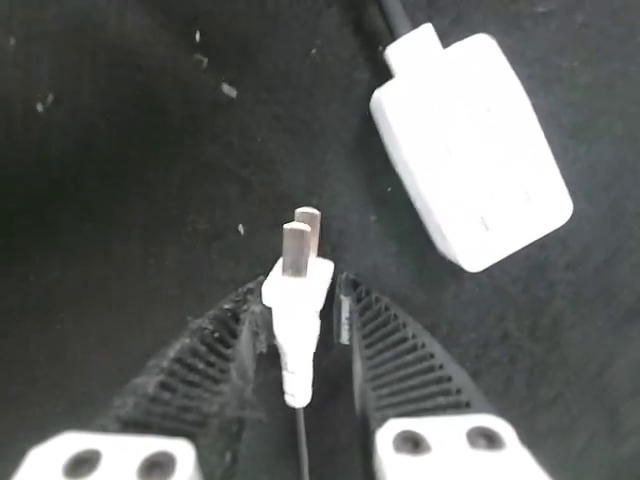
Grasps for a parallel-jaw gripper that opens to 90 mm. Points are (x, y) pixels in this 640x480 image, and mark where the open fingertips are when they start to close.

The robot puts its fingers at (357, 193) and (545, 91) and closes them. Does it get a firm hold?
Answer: Yes

